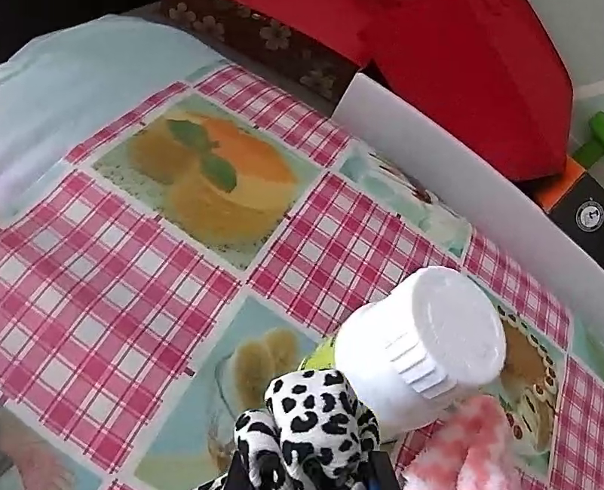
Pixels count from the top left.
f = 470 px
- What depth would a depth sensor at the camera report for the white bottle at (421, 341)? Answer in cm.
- 15.0 centimeters
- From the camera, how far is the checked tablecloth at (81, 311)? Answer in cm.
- 20.4 centimeters
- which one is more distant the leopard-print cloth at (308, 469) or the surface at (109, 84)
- the surface at (109, 84)
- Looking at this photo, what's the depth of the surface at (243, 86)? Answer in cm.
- 36.3 centimeters
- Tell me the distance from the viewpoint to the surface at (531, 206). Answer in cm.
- 39.3 centimeters
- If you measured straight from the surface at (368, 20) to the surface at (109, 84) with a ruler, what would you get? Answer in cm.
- 25.5 centimeters
